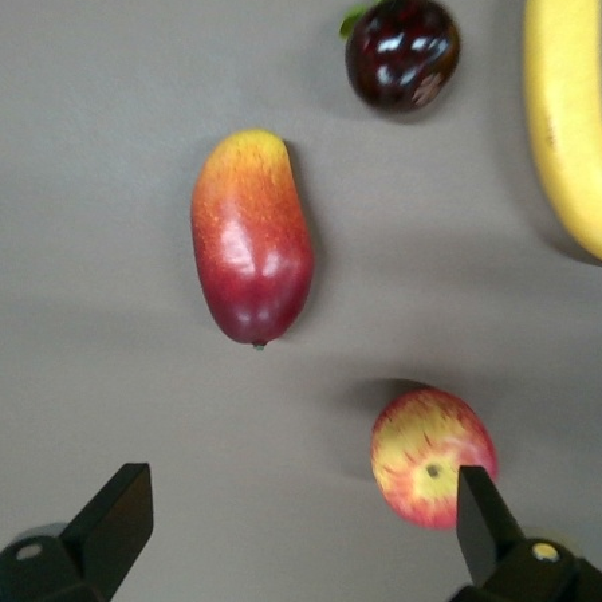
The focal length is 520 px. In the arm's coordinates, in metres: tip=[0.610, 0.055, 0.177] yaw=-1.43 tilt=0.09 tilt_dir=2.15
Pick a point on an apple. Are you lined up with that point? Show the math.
Apple: at (427, 435)
Going straight down, the gripper lands at: (343, 357)
Error right in the picture ≈ 0.049 m
Error up in the picture ≈ -0.028 m
Picture right, in the arm's axes = (cos(yaw), sin(yaw)) = (cos(-1.43), sin(-1.43)) = (0.140, -0.990)
Picture up, in the arm's axes = (-sin(yaw), cos(yaw)) = (0.990, 0.140)
Move = error right * picture right + error up * picture up = 0.049 * (0.140, -0.990) + (-0.028) * (0.990, 0.140) = (-0.021, -0.052) m
Goal = tip + move = (0.610, 0.055) + (-0.021, -0.052) = (0.589, 0.003) m
Distance to move = sqrt((-0.021)^2 + (-0.052)^2) = 0.056 m
Lined up (within 0.02 m)? 0.056 >= 0.02, so no
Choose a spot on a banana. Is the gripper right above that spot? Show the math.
Banana: at (595, 200)
Going straight down, the gripper lands at: (343, 357)
Error right in the picture ≈ 0.141 m
Error up in the picture ≈ 0.095 m
Picture right, in the arm's axes = (cos(yaw), sin(yaw)) = (cos(-1.43), sin(-1.43)) = (0.140, -0.990)
Picture up, in the arm's axes = (-sin(yaw), cos(yaw)) = (0.990, 0.140)
Move = error right * picture right + error up * picture up = 0.141 * (0.140, -0.990) + 0.095 * (0.990, 0.140) = (0.114, -0.126) m
Goal = tip + move = (0.610, 0.055) + (0.114, -0.126) = (0.724, -0.071) m
Distance to move = sqrt(0.114^2 + (-0.126)^2) = 0.170 m
Lined up (within 0.02 m)? 0.170 >= 0.02, so no
